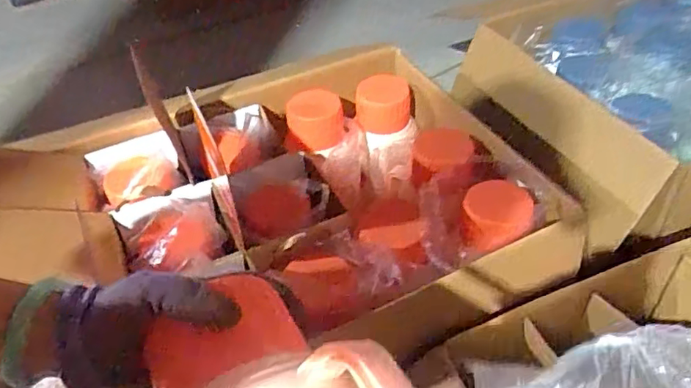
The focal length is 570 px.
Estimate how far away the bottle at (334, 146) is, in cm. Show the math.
Edge pixels: (285, 106), (360, 190)
True size ≈ 18.8 cm
Apparent size = √((360 − 285)² + (190 − 106)²) = 113 px
Distance from the camera = focal length × true size / apparent size = 570 × 18.8 / 113 = 94.8 cm
